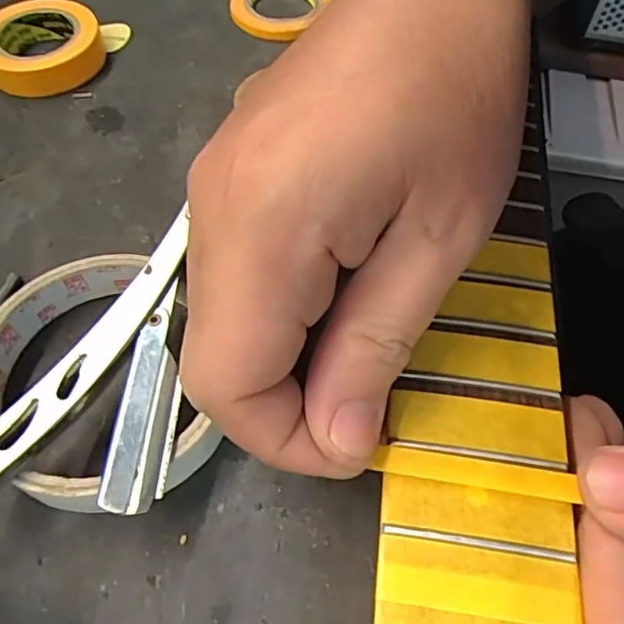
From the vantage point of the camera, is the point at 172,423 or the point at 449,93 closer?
the point at 449,93

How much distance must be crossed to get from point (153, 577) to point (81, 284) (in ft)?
0.339

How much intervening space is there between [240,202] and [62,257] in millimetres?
133

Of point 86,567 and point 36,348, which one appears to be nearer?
point 86,567

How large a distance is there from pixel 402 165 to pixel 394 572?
0.097 metres

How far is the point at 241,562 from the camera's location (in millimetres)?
166

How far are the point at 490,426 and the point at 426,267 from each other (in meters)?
0.053

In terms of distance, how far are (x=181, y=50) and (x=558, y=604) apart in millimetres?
293

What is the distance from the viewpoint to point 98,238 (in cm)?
22.9

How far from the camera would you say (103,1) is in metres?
0.327

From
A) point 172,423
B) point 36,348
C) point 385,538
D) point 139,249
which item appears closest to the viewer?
point 385,538

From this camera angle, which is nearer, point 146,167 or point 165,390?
point 165,390

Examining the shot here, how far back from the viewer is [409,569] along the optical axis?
0.140 m

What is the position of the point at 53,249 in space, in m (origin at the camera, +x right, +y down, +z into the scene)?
(-0.104, -0.025, 0.227)

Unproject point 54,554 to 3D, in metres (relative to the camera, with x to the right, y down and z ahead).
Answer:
(-0.075, 0.071, 0.166)

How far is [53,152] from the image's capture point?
256 millimetres

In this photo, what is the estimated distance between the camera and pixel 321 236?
0.121 metres

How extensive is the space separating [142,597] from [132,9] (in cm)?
30.6

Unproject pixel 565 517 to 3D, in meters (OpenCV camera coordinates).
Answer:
(0.065, 0.053, 0.147)

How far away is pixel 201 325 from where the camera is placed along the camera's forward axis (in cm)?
12.6

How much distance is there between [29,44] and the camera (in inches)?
11.91

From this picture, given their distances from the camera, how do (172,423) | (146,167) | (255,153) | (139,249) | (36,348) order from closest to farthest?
(255,153) < (172,423) < (36,348) < (139,249) < (146,167)

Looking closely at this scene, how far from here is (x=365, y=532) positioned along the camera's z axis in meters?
0.170
